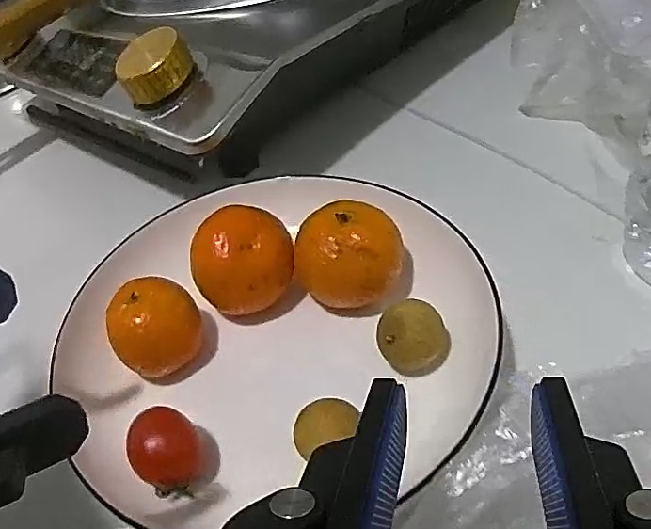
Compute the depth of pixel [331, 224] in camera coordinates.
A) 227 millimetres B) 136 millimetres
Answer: A) 227 millimetres
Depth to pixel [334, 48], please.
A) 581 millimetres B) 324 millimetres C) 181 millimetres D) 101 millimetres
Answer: B) 324 millimetres
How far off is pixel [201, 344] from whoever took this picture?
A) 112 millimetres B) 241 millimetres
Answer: B) 241 millimetres
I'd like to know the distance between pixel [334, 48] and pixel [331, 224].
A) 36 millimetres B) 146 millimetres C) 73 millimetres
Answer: B) 146 millimetres
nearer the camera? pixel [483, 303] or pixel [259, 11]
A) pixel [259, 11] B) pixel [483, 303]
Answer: B) pixel [483, 303]
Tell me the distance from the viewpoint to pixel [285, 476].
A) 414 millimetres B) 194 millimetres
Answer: B) 194 millimetres
